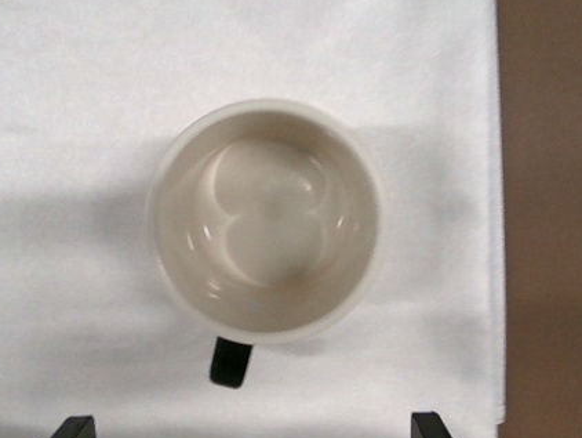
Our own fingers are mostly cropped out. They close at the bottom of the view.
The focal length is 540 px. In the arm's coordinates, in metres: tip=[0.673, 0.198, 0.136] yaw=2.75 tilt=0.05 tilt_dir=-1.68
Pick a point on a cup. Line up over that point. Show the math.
Cup: pixel (264, 212)
Spot straight below the gripper: (271, 320)
Offset right in the image ≈ -0.003 m
Offset up in the image ≈ 0.059 m
Image right, in the arm's axes = (cos(yaw), sin(yaw)) = (cos(2.75), sin(2.75)) = (-0.924, 0.382)
Image up, in the arm's axes = (-sin(yaw), cos(yaw)) = (-0.382, -0.924)
Move = offset right × image right + offset up × image up = -0.003 × (-0.924, 0.382) + 0.059 × (-0.382, -0.924) = (-0.020, -0.056) m
New position = tip + move = (0.673, 0.198) + (-0.020, -0.056) = (0.653, 0.142) m
Distance to move = √((-0.020)² + (-0.056)²) = 0.059 m
Lined up already (within 0.02 m)? 0.059 ≥ 0.02, so no
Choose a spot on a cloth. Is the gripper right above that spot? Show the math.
Cloth: pixel (36, 39)
Spot straight below the gripper: (271, 320)
Offset right in the image ≈ -0.123 m
Offset up in the image ≈ 0.154 m
Image right, in the arm's axes = (cos(yaw), sin(yaw)) = (cos(2.75), sin(2.75)) = (-0.924, 0.382)
Image up, in the arm's axes = (-sin(yaw), cos(yaw)) = (-0.382, -0.924)
Move = offset right × image right + offset up × image up = -0.123 × (-0.924, 0.382) + 0.154 × (-0.382, -0.924) = (0.055, -0.189) m
New position = tip + move = (0.673, 0.198) + (0.055, -0.189) = (0.728, 0.009) m
Distance to move = √(0.055² + (-0.189)²) = 0.197 m
Lined up (within 0.02 m)? 0.197 ≥ 0.02, so no
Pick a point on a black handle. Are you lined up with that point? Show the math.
Black handle: pixel (229, 362)
Spot straight below the gripper: (271, 320)
Offset right in the image ≈ -0.020 m
Offset up in the image ≈ -0.016 m
Image right, in the arm's axes = (cos(yaw), sin(yaw)) = (cos(2.75), sin(2.75)) = (-0.924, 0.382)
Image up, in the arm's axes = (-sin(yaw), cos(yaw)) = (-0.382, -0.924)
Move = offset right × image right + offset up × image up = -0.020 × (-0.924, 0.382) + (-0.016) × (-0.382, -0.924) = (0.025, 0.007) m
New position = tip + move = (0.673, 0.198) + (0.025, 0.007) = (0.698, 0.205) m
Distance to move = √(0.025² + 0.007²) = 0.026 m
Lined up (within 0.02 m)? 0.026 ≥ 0.02, so no
